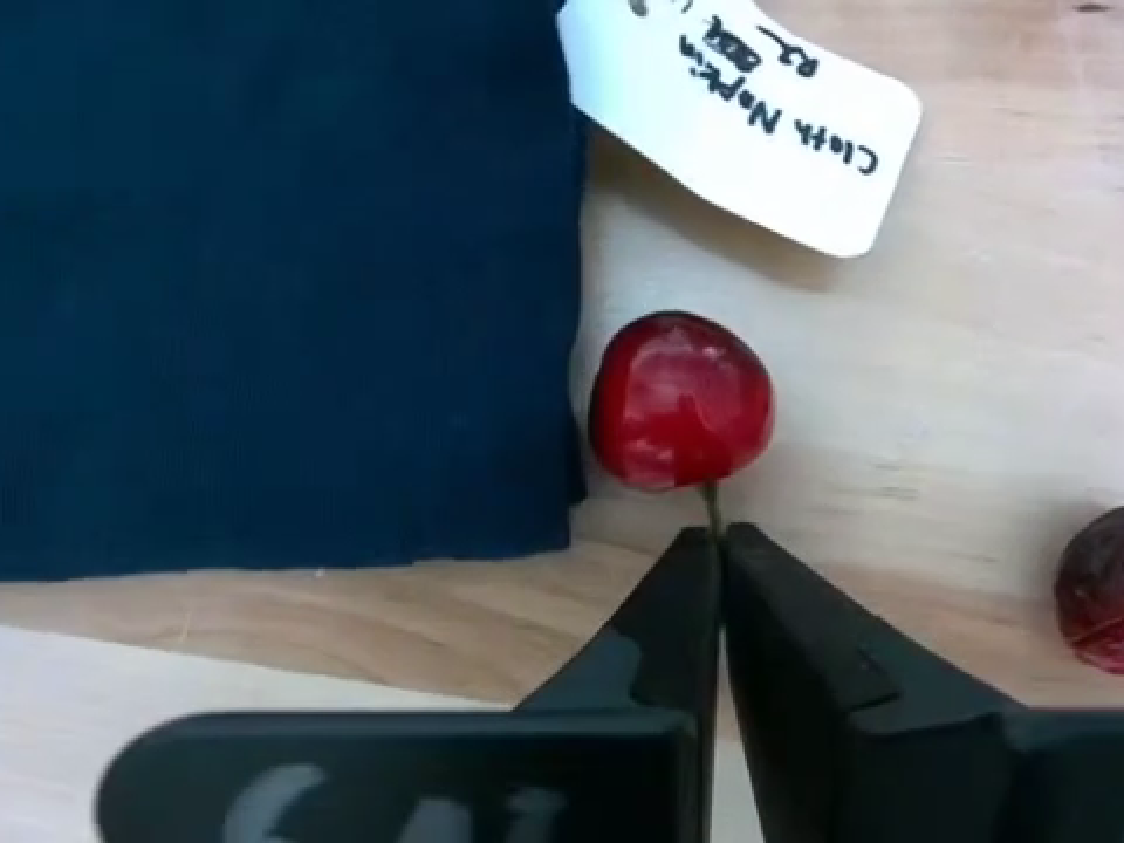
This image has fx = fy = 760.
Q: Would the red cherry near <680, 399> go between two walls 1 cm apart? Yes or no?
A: no
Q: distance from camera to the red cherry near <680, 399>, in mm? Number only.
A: 96
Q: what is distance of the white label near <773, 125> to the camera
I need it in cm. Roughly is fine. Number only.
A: 10
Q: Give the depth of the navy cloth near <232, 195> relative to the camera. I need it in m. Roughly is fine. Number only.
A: 0.10
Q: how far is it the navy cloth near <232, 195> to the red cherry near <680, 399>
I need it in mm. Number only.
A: 64
